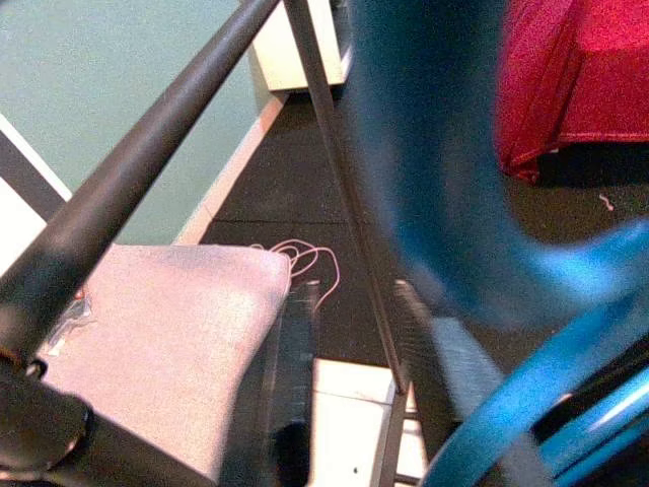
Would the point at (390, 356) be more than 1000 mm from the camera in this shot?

no

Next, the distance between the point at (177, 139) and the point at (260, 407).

I get 10.7 cm.

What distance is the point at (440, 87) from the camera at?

Close to 7.1 cm.

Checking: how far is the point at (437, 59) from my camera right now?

It's 6.9 cm away.

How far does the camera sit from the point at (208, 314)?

It's about 72.5 cm away.

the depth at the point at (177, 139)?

Maybe 14.4 cm.

